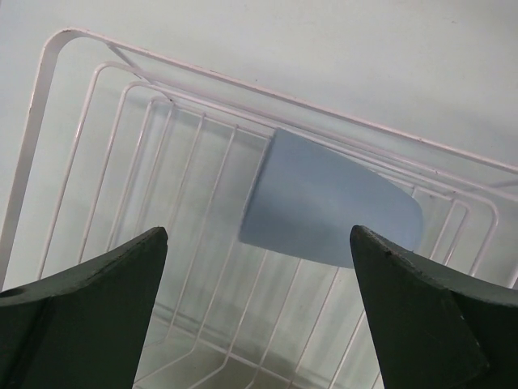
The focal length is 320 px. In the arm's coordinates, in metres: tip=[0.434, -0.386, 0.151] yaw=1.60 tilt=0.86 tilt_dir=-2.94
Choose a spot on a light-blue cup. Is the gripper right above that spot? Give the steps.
Light-blue cup: pixel (312, 194)
Going straight down, the gripper lands at: (270, 225)
Gap right in the image ≈ 0.024 m
Gap up in the image ≈ 0.018 m
Image right, in the arm's axes = (cos(yaw), sin(yaw)) = (cos(1.60), sin(1.60)) = (-0.029, 1.000)
Image up, in the arm's axes = (-sin(yaw), cos(yaw)) = (-1.000, -0.029)
Move = gap right * image right + gap up * image up = 0.024 * (-0.029, 1.000) + 0.018 * (-1.000, -0.029) = (-0.019, 0.023) m
Goal = tip + move = (0.434, -0.386) + (-0.019, 0.023) = (0.415, -0.363) m
Length of the move = sqrt((-0.019)^2 + 0.023^2) = 0.030 m
Lined up (within 0.02 m)? 0.030 >= 0.02, so no
